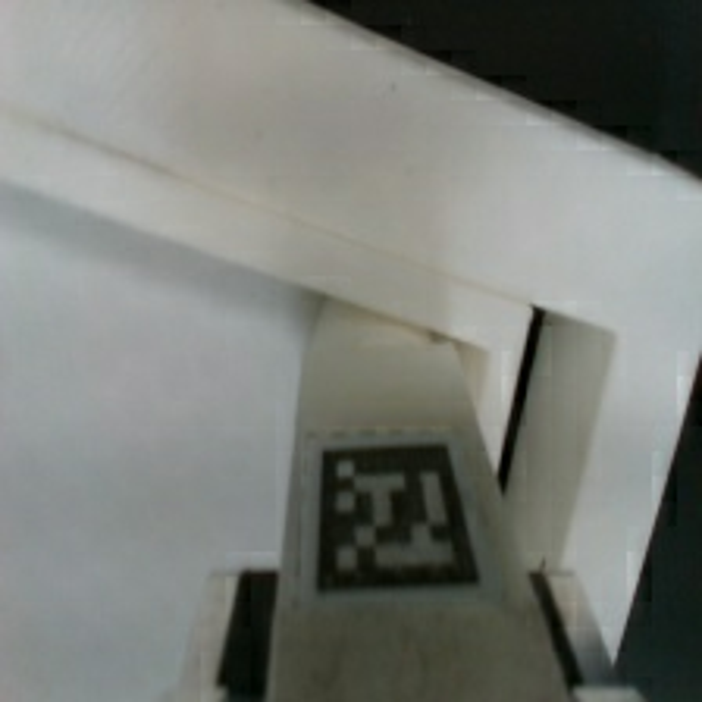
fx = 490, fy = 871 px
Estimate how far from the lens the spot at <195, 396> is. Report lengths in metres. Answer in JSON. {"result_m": 0.131}
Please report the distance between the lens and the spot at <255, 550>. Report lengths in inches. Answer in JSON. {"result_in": 5.6}
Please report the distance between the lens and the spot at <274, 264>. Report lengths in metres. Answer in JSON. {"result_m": 0.098}
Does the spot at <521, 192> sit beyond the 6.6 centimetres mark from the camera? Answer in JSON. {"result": true}
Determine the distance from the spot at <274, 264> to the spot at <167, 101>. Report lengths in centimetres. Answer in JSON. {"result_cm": 2.5}
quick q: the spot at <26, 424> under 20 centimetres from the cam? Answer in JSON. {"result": true}
